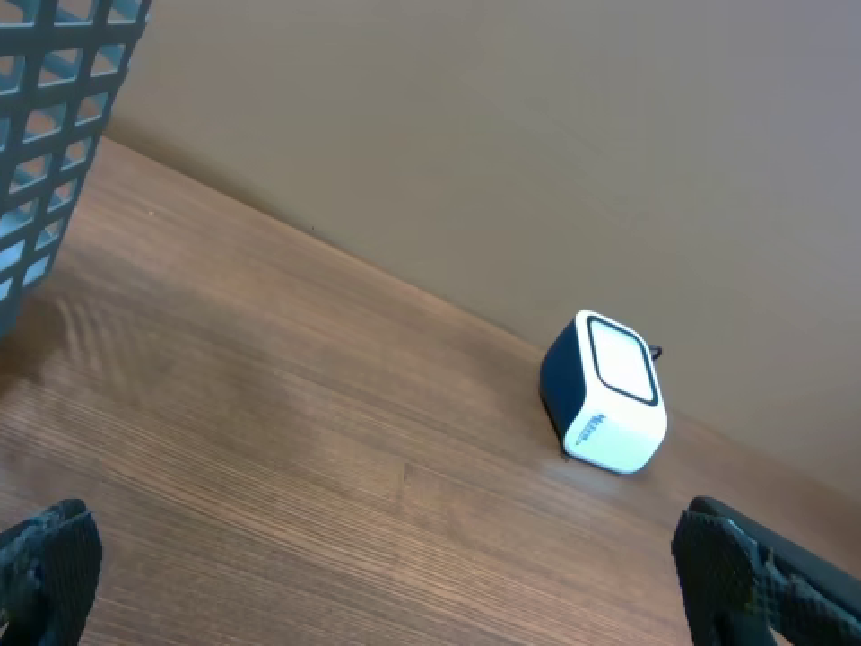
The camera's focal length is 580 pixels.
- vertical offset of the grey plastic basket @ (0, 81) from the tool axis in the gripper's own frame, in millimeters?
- Up by 61 millimeters.
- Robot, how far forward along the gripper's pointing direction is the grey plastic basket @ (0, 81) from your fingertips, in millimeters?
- 131 millimeters.
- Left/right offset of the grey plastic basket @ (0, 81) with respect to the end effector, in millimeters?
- Left by 126 millimeters.
